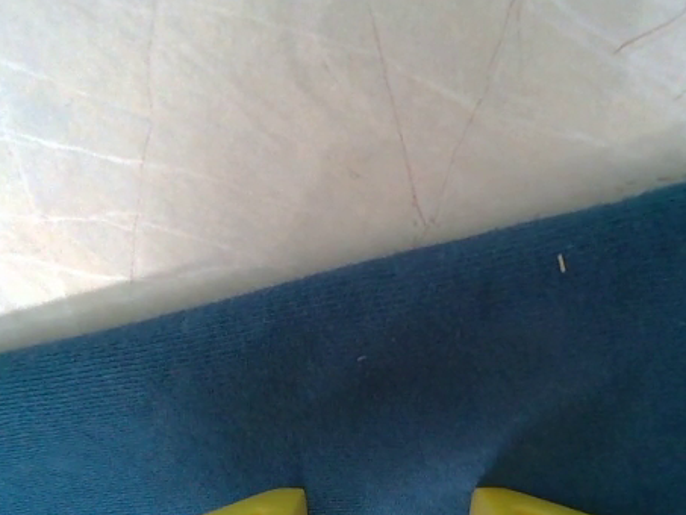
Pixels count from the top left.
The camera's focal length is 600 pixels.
Input: Could you tell me how far apart the point at (202, 394) and the t-shirt at (583, 355) really are in cm? Reply in plain English.
Output: I get 5 centimeters.
Input: Could you tell me how far apart the point at (176, 479) and the point at (379, 208) really are in cm? Reply in plain English.
Output: I get 6 centimeters.
Input: Could you tell me how far apart the table at (282, 81) and the point at (458, 505) really are in cm? Reply in plain English.
Output: I get 7 centimeters.
Input: Could you tell me how far apart the point at (386, 402) and the point at (539, 46) really are in cm? Reply in plain English.
Output: I get 5 centimeters.
Input: distance camera the t-shirt at (583, 355)
Give it in cm. Reply in plain English.
Output: It's roughly 7 centimeters from the lens.
Input: am i right that the table at (282, 81) is further from camera than the point at (176, 479)
True or false?
Output: False
Input: Could you estimate how far the point at (379, 208) is from the camera in cm? Reply in plain English.
Output: About 8 centimeters from the camera.
